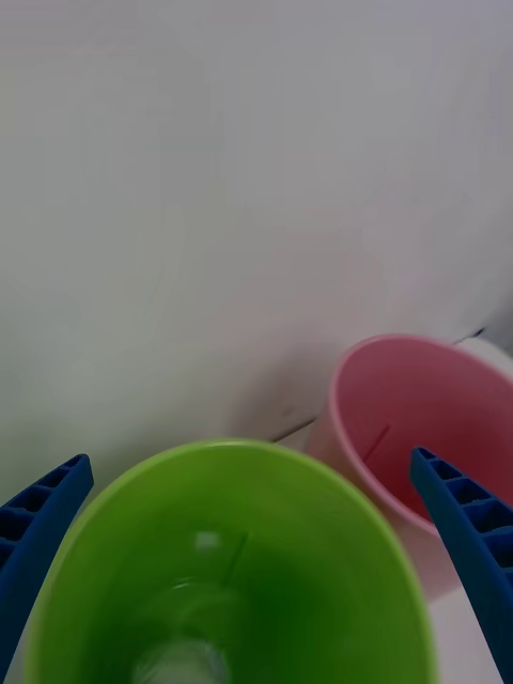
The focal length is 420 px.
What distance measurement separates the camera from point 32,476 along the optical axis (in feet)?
0.930

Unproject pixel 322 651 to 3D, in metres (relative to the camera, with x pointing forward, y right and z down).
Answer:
(0.237, 0.038, 0.175)

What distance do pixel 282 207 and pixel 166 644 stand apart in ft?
0.981

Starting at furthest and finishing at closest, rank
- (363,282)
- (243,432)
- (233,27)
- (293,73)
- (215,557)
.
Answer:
(243,432)
(363,282)
(215,557)
(293,73)
(233,27)

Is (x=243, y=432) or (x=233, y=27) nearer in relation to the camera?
(x=233, y=27)

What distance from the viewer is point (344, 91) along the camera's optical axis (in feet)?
0.746

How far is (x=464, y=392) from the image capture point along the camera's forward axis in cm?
33.9

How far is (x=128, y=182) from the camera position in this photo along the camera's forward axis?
7.51 inches

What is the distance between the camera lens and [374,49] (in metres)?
0.220

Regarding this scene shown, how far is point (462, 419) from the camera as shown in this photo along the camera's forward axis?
1.150ft

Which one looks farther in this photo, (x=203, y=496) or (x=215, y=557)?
(x=215, y=557)

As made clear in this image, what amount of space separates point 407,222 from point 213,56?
9.21 inches

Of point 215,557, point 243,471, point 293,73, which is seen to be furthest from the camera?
point 215,557

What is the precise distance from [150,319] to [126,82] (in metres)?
0.128

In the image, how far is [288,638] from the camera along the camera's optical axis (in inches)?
10.47

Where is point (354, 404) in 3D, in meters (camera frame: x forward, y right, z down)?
(0.357, 0.085, 0.051)

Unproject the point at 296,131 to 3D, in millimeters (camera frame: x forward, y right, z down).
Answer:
(227, 23, -115)

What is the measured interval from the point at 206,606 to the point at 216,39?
1.108 feet

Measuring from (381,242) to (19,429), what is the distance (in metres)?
0.300

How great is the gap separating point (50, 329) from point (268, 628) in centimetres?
23.9

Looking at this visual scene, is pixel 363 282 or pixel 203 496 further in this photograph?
pixel 363 282

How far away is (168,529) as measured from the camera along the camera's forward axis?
257mm

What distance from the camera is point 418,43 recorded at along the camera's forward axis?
23.5 centimetres
